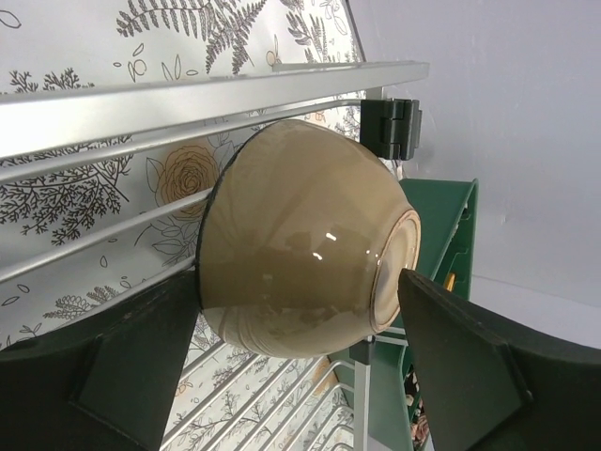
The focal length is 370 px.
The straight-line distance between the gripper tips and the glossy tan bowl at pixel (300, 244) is 0.03m.
